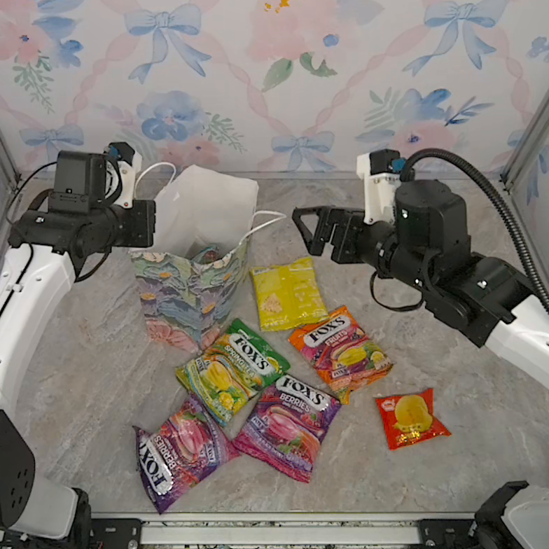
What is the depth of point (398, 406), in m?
0.883
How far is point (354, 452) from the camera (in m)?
0.846
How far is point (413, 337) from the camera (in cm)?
97.3
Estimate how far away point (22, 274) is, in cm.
52.3
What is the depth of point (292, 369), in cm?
92.8
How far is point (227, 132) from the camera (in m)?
1.184
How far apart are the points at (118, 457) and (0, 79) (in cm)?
76.5
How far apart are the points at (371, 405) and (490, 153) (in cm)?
69.3
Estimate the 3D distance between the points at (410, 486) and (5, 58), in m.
1.054
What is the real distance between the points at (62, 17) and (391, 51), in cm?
63.3
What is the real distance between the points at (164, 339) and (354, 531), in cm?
43.3
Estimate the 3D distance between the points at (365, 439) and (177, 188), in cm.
51.8
